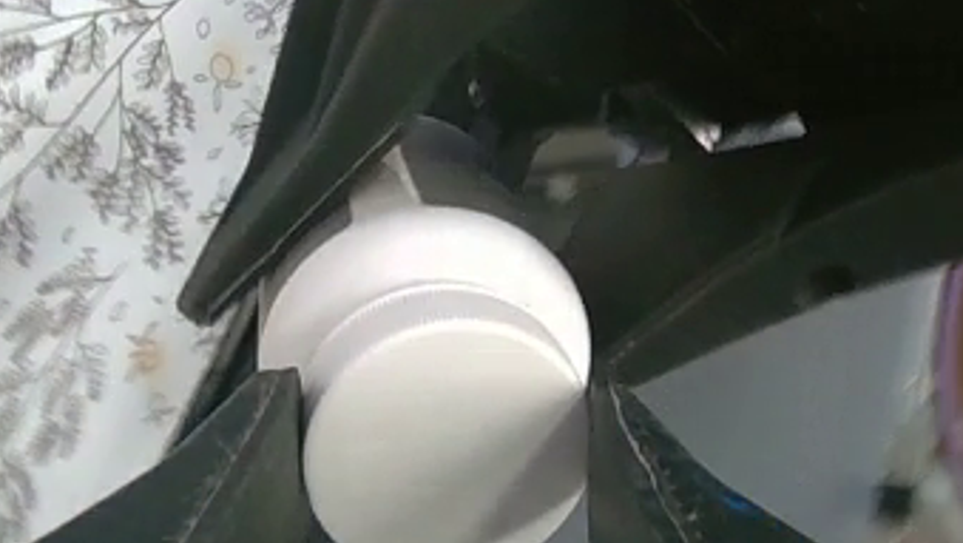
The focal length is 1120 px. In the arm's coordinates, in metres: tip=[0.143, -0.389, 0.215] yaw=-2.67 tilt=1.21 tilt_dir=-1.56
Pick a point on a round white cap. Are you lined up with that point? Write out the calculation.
Round white cap: pixel (433, 328)
Where the gripper would land if it went straight down: (447, 403)
Gap right in the image ≈ -0.010 m
Gap up in the image ≈ 0.009 m
Image right, in the arm's axes = (cos(yaw), sin(yaw)) = (cos(-2.67), sin(-2.67)) = (-0.891, -0.454)
Image up, in the arm's axes = (-sin(yaw), cos(yaw)) = (0.454, -0.891)
Move = gap right × image right + gap up × image up = -0.010 × (-0.891, -0.454) + 0.009 × (0.454, -0.891) = (0.013, -0.003) m
Target = tip + move = (0.143, -0.389) + (0.013, -0.003) = (0.156, -0.392) m
Length of the move = √(0.013² + (-0.003)²) = 0.013 m
Lined up (within 0.02 m)? 0.013 < 0.02, so yes
